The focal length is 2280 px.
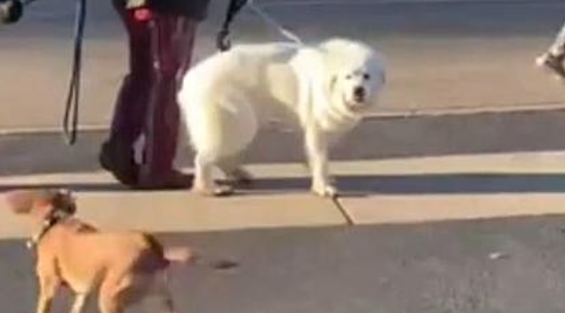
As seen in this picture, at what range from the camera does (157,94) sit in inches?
447

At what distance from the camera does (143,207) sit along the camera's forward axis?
1093 cm

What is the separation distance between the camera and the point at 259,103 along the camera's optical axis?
10.9m

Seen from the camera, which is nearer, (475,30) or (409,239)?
(409,239)

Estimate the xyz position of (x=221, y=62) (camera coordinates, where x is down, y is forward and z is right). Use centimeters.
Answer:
(-45, 1083, -29)

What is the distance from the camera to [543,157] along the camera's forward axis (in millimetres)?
12218

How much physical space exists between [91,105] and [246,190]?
10.4ft

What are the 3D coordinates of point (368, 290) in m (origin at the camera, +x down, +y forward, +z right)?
(0.54, 9.24, 0.35)

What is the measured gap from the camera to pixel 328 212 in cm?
1077

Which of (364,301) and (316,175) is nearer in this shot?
(364,301)

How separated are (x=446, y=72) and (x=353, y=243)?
558 centimetres

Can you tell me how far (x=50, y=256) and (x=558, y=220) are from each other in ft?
10.7

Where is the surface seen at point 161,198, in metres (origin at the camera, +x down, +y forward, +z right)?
(0.20, 11.15, -0.59)

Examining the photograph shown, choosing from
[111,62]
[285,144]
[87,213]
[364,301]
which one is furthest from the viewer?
[111,62]

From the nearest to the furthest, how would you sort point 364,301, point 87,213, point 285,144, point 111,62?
point 364,301 < point 87,213 < point 285,144 < point 111,62

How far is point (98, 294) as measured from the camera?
320 inches

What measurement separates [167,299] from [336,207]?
107 inches

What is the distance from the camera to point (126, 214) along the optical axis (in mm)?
10767

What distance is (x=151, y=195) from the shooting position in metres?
11.2

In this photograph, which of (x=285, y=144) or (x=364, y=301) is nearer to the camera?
(x=364, y=301)

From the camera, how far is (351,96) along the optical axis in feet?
34.1

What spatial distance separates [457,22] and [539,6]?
55.4 inches

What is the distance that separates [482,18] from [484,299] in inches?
391
